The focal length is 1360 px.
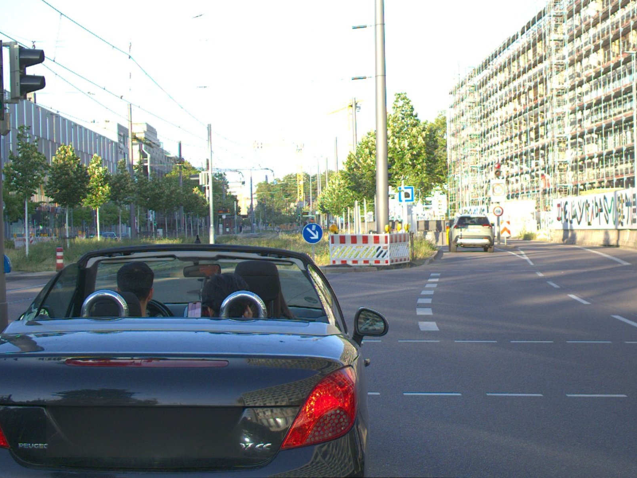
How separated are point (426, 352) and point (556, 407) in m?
4.49

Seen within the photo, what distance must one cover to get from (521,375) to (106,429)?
8921 mm

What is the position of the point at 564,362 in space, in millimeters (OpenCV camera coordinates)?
(2631, 1312, 14532)

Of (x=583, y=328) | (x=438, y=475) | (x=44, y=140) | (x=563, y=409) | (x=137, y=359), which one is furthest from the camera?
(x=44, y=140)

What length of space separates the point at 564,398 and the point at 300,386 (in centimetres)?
704

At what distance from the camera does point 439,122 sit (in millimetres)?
46986

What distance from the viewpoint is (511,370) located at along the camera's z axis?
13.7m

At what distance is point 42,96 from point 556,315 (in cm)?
1032

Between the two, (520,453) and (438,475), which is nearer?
(438,475)

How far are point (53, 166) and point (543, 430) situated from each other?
163 ft

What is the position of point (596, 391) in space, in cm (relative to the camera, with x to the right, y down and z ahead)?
(248, 135, 1212)

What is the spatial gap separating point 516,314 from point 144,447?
1717cm

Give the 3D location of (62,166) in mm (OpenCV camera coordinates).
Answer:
(-10834, -3029, 57859)

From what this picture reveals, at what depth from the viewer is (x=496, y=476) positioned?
8.06 meters

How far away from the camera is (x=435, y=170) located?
46687 millimetres

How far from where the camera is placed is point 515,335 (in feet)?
58.5

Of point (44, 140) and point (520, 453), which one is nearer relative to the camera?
point (520, 453)

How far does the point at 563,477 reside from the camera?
26.4 ft

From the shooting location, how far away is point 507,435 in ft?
31.6

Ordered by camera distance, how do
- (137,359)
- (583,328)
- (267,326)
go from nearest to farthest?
(137,359) → (267,326) → (583,328)

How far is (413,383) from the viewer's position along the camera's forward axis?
41.5 ft

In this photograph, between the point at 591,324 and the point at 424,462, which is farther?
the point at 591,324

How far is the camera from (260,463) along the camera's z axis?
16.2 ft
